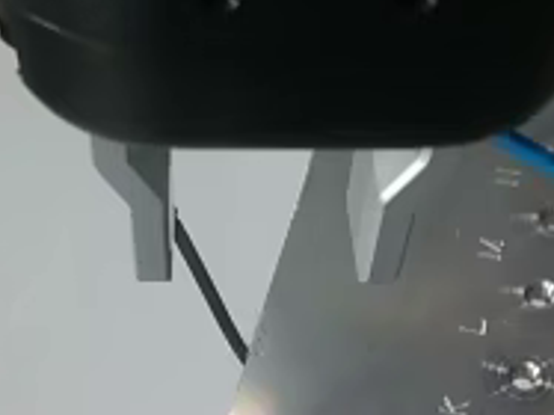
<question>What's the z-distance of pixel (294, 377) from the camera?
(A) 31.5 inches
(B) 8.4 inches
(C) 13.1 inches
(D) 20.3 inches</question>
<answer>B</answer>
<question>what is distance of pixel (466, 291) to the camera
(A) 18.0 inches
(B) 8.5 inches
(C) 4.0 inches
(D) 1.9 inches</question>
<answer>B</answer>
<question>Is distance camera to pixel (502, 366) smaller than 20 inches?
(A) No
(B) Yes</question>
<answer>B</answer>
